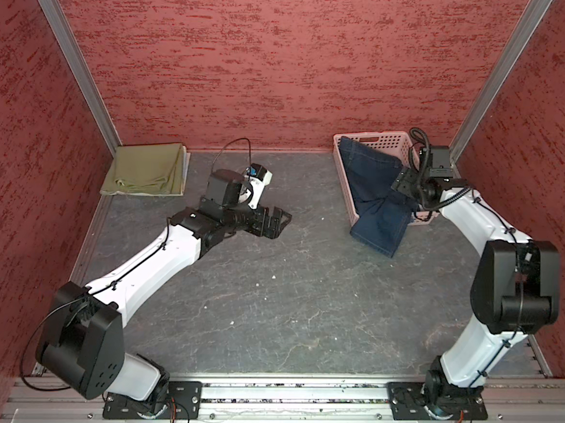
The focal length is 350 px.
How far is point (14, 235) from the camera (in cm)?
76.8
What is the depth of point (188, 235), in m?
0.576
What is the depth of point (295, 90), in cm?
106.3
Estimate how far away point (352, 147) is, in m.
1.160
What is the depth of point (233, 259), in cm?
97.4
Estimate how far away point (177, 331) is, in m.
0.849
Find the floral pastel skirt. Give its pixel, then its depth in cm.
(186, 156), 121.4 cm
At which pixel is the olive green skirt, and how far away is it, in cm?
(150, 169), 110.4 cm
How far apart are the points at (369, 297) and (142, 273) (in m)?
0.628
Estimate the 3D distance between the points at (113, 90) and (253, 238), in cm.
63.0
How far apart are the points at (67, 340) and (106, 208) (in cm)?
71.8
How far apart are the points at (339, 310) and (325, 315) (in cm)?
4.1
